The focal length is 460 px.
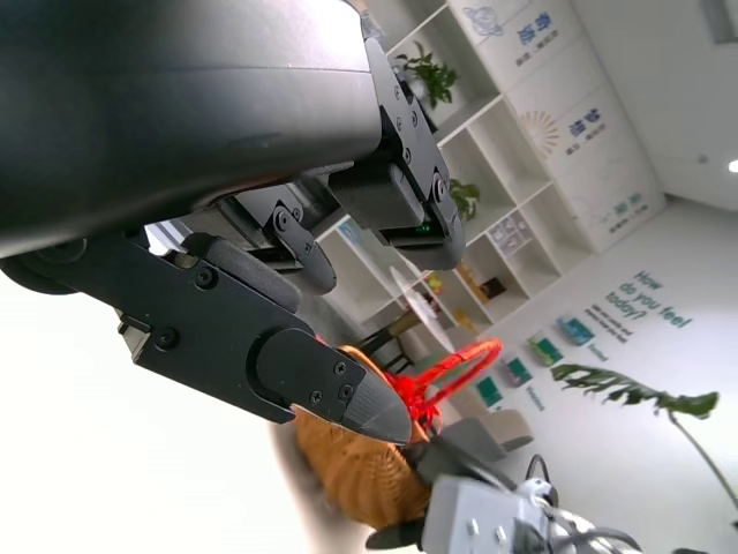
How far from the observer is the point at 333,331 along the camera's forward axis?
3.580 metres

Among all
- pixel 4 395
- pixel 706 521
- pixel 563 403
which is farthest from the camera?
pixel 563 403

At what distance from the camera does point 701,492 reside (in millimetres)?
2174

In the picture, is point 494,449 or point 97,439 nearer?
point 97,439

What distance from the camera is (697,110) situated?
9.327 feet

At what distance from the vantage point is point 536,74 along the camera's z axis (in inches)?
133.07

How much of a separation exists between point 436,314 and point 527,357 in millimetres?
907

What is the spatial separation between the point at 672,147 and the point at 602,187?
565 millimetres

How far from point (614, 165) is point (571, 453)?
228.3 cm

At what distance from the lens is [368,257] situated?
3991 millimetres

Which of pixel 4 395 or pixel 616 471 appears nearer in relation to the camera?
pixel 4 395

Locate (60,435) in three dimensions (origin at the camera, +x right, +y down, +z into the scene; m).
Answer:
(-0.187, 0.094, 0.268)

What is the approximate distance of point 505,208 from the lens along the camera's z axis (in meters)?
3.882

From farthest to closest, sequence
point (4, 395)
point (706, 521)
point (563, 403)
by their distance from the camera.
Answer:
point (563, 403), point (706, 521), point (4, 395)

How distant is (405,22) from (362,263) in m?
1.938

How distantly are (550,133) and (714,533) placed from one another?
2730mm

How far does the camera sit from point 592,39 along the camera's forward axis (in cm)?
326.8

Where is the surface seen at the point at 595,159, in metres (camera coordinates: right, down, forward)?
(1.758, -0.936, 3.625)

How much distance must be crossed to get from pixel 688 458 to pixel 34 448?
2853 mm

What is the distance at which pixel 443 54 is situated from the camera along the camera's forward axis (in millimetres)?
3616

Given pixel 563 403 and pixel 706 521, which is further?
pixel 563 403

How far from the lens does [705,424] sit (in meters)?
2.376

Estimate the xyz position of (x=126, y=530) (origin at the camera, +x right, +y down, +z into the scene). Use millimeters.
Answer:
(-146, 148, 265)
